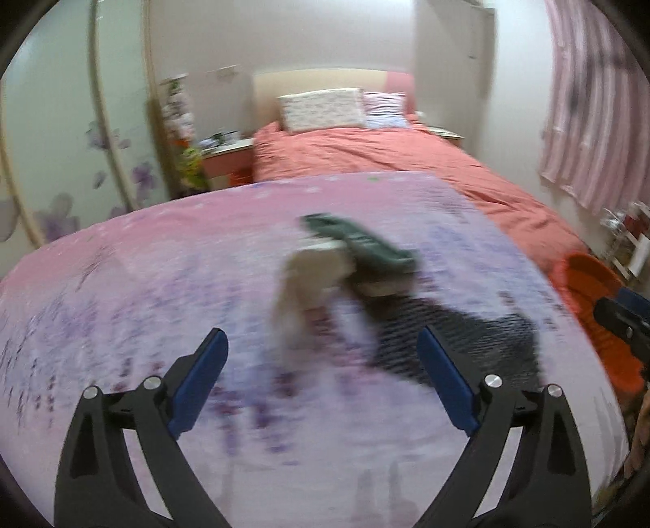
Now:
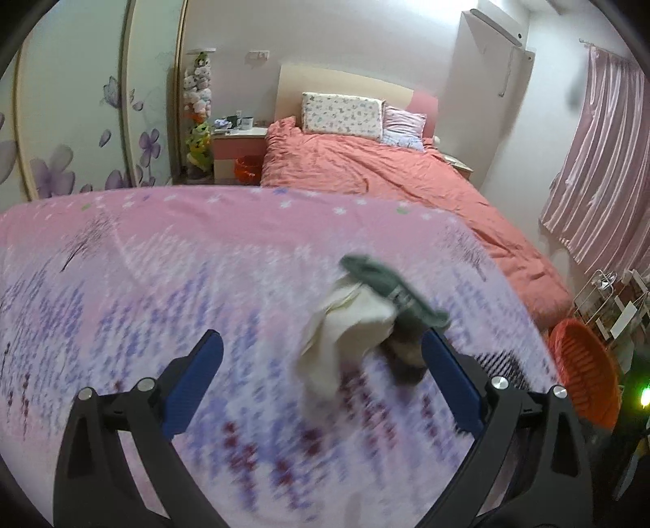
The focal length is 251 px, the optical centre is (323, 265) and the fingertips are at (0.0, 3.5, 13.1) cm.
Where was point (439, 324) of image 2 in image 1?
[403, 259]
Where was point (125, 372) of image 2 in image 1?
[134, 349]
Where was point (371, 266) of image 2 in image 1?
[328, 218]
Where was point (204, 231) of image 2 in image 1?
[193, 231]
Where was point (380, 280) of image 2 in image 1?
[336, 229]
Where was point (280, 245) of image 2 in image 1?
[259, 227]
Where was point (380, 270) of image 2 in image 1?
[337, 222]
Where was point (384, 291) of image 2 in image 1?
[340, 236]
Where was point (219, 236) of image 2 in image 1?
[205, 232]
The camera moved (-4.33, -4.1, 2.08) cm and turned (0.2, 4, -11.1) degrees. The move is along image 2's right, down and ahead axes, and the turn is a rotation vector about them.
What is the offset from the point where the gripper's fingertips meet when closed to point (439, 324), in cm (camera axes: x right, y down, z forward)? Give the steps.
In image 1: (403, 259)
Lens distortion: too large to triangulate
Depth by eye: about 19.3 cm
Right of the camera: about 9.9 cm
Down from the camera: about 5.0 cm
From the fingertips = (right, down, depth) - fingertips = (9.9, 5.0, 19.3) - (0.0, 3.5, 13.1) = (9.9, 1.5, 6.2) cm
Between the fingers? no
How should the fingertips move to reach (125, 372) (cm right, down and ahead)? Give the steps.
In image 1: (134, 349)
Lens distortion: too large to triangulate
Depth by eye: about 13.7 cm
Right of the camera: about -15.6 cm
Down from the camera: about 8.4 cm
From the fingertips = (right, down, depth) - fingertips = (-15.6, 8.4, 13.7) - (0.0, 3.5, 13.1) = (-15.6, 4.9, 0.6) cm
Between the fingers? no
